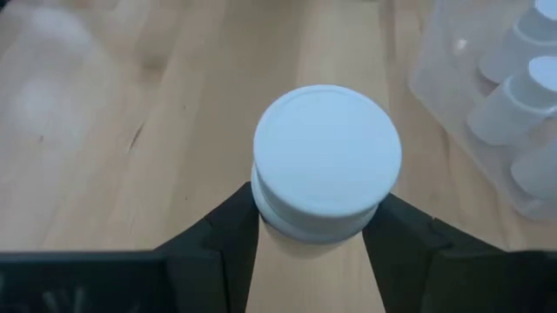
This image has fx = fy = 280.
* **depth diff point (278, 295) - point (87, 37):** -12.8 cm
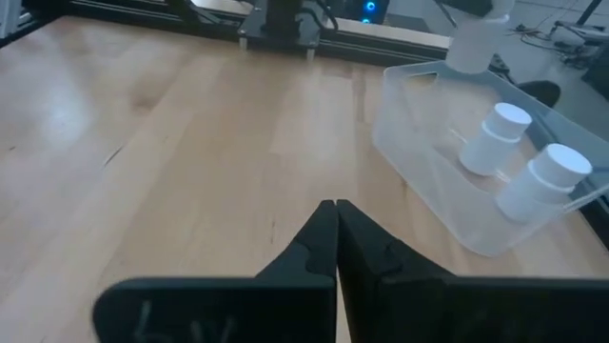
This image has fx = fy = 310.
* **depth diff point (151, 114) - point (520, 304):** 31.5 cm
